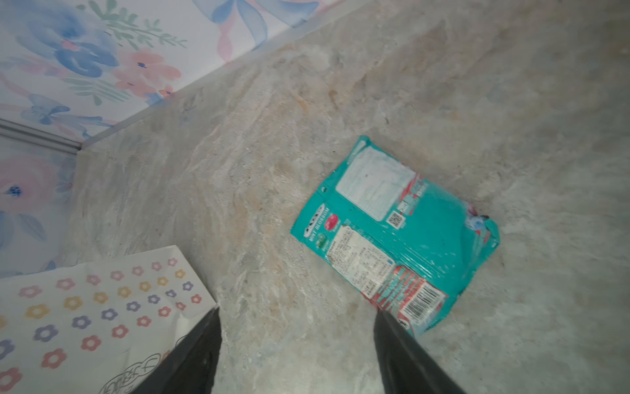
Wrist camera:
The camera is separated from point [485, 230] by 7.5 in.
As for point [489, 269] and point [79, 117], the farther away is point [79, 117].
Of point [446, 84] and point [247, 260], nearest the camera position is point [446, 84].
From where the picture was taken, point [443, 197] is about 8.2 in away.
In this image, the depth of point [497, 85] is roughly 9.0 in.
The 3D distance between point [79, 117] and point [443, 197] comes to 31.4 in.
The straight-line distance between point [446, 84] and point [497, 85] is 1.8 in.
